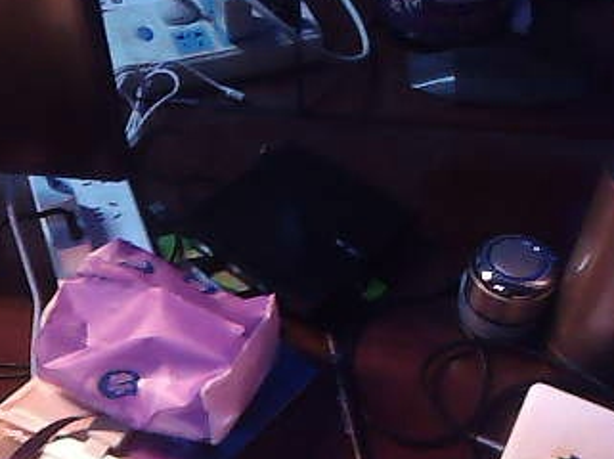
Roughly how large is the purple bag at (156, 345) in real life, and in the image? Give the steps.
Physical span ≈ 14.5 cm
Edge pixels: (50, 305), (259, 384)
Span in pixels = sqrt((259 - 50)^2 + (384 - 305)^2) = 223 px
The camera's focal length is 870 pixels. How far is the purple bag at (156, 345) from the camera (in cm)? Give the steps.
Distance from the camera = focal length * physical span / span in pixels = 870 * 14.5 / 223 = 56.6 cm
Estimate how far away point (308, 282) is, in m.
0.658
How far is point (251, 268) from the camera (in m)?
0.664
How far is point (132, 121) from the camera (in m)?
0.773
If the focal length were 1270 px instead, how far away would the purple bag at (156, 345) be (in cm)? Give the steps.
Distance from the camera = focal length * physical span / span in pixels = 1270 * 14.5 / 223 = 82.6 cm
